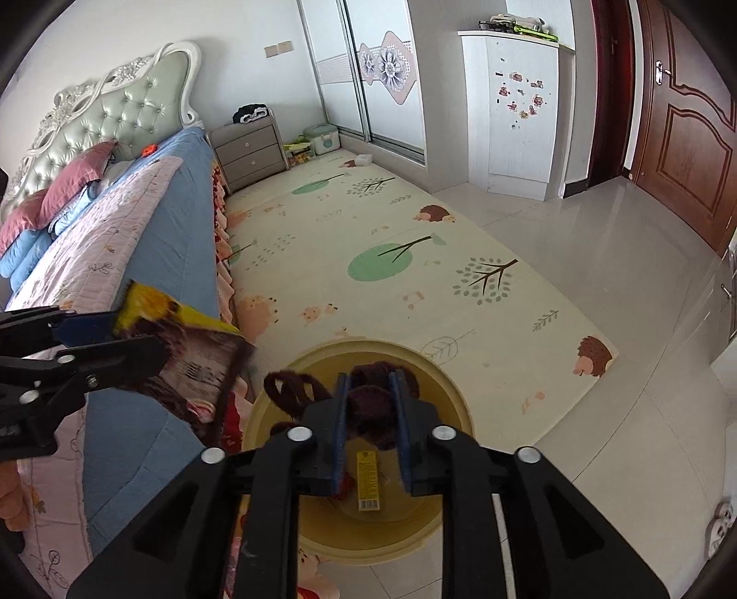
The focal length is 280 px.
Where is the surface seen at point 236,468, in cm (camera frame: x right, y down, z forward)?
(-3.9, 4.8, 6.9)

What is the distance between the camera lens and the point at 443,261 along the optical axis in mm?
852

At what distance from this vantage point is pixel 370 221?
1.055 metres

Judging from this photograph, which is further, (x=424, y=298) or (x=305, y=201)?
(x=305, y=201)

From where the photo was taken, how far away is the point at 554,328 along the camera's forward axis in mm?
634

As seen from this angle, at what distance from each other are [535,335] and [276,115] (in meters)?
2.086

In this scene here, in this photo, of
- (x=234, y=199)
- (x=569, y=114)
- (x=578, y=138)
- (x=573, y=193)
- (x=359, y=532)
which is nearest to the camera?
(x=359, y=532)

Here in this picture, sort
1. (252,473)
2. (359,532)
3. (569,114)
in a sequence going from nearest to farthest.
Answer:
(252,473) → (359,532) → (569,114)

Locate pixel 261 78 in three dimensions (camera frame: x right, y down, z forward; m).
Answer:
(-0.735, -1.618, 1.377)

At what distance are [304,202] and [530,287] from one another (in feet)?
3.406

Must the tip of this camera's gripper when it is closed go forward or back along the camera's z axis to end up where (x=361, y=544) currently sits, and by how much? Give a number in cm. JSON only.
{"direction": "forward", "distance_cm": 12.5}

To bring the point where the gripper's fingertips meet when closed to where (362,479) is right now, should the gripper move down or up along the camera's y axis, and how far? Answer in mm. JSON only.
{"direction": "down", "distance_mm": 264}

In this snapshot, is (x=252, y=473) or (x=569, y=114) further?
(x=569, y=114)

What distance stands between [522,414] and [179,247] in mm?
806

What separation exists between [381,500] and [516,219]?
1.050 meters

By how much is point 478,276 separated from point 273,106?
186.2 centimetres

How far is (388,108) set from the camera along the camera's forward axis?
1.130 m

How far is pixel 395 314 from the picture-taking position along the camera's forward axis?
750 mm

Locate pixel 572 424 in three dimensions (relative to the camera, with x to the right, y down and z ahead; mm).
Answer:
(463, 258, 475)

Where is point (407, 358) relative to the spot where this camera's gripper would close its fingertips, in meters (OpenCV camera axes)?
(0.052, 0.026, 0.231)

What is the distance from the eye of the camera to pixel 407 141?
3.800 feet

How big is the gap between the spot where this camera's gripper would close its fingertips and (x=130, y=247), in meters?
0.390

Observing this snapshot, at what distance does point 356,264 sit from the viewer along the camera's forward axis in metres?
0.900

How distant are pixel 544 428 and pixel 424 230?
746 millimetres

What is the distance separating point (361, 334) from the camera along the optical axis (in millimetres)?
724

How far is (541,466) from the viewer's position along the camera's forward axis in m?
0.061

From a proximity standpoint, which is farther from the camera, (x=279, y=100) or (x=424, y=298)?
(x=279, y=100)
